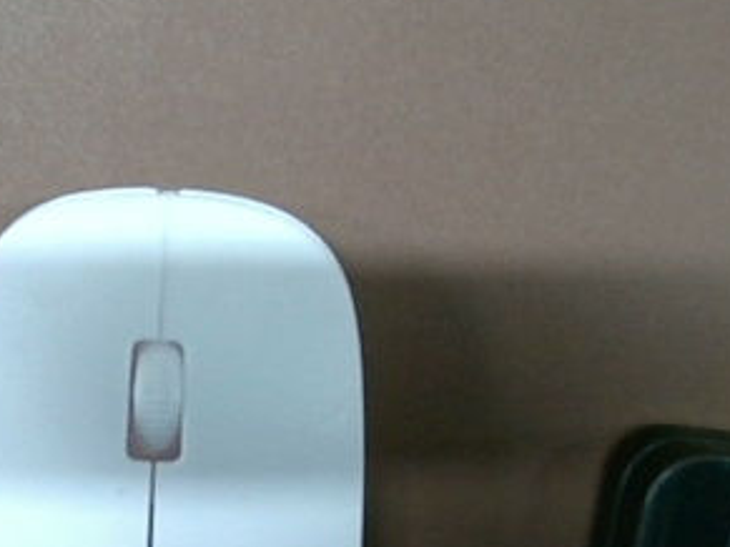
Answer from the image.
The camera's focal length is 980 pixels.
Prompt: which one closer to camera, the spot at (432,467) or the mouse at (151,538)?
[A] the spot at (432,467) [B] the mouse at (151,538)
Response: [B] the mouse at (151,538)

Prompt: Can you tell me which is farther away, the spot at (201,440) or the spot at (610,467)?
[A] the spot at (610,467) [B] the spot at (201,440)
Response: [A] the spot at (610,467)

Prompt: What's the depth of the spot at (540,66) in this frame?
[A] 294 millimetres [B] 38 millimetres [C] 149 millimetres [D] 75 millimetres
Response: [C] 149 millimetres

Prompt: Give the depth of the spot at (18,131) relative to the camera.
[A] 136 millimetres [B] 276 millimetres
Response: [A] 136 millimetres

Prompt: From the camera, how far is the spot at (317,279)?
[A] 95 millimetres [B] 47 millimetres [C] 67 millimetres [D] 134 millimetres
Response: [D] 134 millimetres

